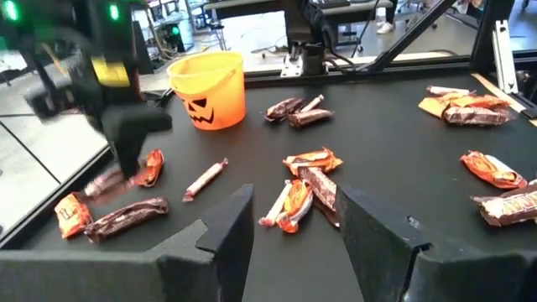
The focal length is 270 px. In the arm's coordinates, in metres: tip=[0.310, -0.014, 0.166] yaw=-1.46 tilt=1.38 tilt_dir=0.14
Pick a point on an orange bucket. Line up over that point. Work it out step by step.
Orange bucket: pixel (205, 75)
Spot straight below the gripper: below the image
Gap right in the image ≈ -0.127 m
Gap up in the image ≈ 0.373 m
Image right, in the arm's axes = (cos(yaw), sin(yaw)) = (cos(-1.46), sin(-1.46)) = (0.111, -0.994)
Image up, in the arm's axes = (-sin(yaw), cos(yaw)) = (0.994, 0.111)
Move = gap right × image right + gap up × image up = -0.127 × (0.111, -0.994) + 0.373 × (0.994, 0.111) = (0.357, 0.168) m
Goal = tip + move = (0.310, -0.014) + (0.357, 0.168) = (0.667, 0.154) m
Length of the move = √(0.357² + 0.168²) = 0.395 m
Lined up before moving (within 0.02 m)? 0.395 ≥ 0.02, so no
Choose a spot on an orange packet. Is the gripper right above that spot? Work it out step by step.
Orange packet: pixel (321, 159)
Spot straight below the gripper: below the image
Gap right in the image ≈ 0.044 m
Gap up in the image ≈ 0.237 m
Image right, in the arm's axes = (cos(yaw), sin(yaw)) = (cos(-1.46), sin(-1.46)) = (0.111, -0.994)
Image up, in the arm's axes = (-sin(yaw), cos(yaw)) = (0.994, 0.111)
Move = gap right × image right + gap up × image up = 0.044 × (0.111, -0.994) + 0.237 × (0.994, 0.111) = (0.240, -0.017) m
Goal = tip + move = (0.310, -0.014) + (0.240, -0.017) = (0.550, -0.031) m
Length of the move = √(0.240² + (-0.017)²) = 0.241 m
Lined up (within 0.02 m)? 0.241 ≥ 0.02, so no
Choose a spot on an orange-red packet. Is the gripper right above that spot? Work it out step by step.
Orange-red packet: pixel (485, 166)
Spot straight below the gripper: below the image
Gap right in the image ≈ 0.241 m
Gap up in the image ≈ 0.195 m
Image right, in the arm's axes = (cos(yaw), sin(yaw)) = (cos(-1.46), sin(-1.46)) = (0.111, -0.994)
Image up, in the arm's axes = (-sin(yaw), cos(yaw)) = (0.994, 0.111)
Move = gap right × image right + gap up × image up = 0.241 × (0.111, -0.994) + 0.195 × (0.994, 0.111) = (0.221, -0.218) m
Goal = tip + move = (0.310, -0.014) + (0.221, -0.218) = (0.531, -0.232) m
Length of the move = √(0.221² + (-0.218)²) = 0.310 m
Lined up (within 0.02 m)? 0.310 ≥ 0.02, so no
